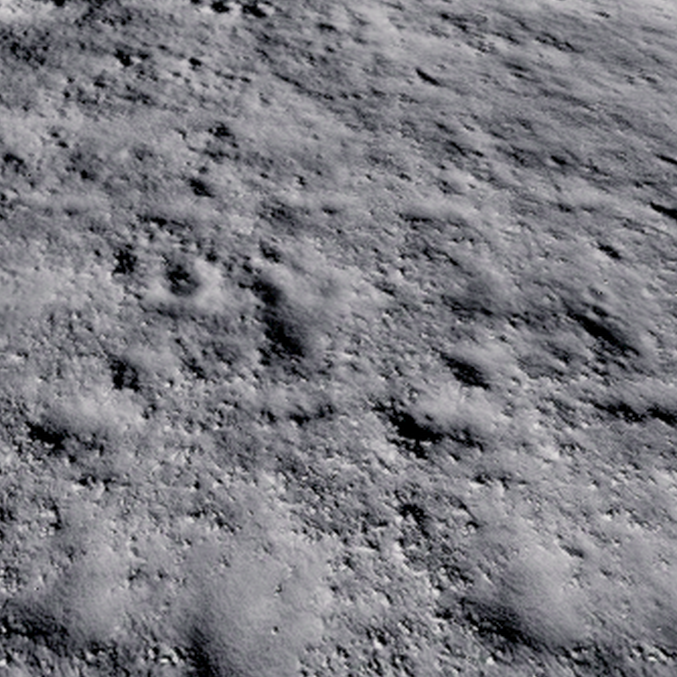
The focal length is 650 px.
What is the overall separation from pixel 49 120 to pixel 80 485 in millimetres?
8903

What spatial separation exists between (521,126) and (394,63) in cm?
389

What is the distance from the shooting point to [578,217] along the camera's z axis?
32.0ft

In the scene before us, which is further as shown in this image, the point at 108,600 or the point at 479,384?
the point at 479,384

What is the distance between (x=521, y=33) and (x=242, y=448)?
12956 mm

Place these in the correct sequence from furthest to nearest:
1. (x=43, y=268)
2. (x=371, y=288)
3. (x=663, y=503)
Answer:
(x=43, y=268) → (x=371, y=288) → (x=663, y=503)

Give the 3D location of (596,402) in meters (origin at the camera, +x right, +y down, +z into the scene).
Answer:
(3.00, 0.73, 7.24)

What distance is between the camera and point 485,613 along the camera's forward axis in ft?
18.9

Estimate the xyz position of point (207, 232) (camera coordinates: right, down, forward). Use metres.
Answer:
(-1.95, -1.65, 10.15)

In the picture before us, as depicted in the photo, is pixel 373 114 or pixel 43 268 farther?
pixel 373 114

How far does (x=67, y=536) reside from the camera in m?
6.70

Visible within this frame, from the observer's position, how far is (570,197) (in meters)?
10.1

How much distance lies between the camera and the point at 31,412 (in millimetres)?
7872

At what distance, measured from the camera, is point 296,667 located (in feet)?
18.4

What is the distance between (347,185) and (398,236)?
1.67m

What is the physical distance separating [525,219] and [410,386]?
3837 mm

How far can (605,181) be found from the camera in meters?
10.4

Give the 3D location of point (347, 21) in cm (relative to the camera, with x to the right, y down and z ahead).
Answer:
(30, -811, 1628)

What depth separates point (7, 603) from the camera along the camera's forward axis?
6.28 metres

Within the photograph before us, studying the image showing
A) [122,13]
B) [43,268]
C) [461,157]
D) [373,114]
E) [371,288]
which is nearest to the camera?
[371,288]

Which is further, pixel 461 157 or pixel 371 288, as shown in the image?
pixel 461 157

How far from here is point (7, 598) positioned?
6.31 metres

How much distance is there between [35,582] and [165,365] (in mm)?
2735
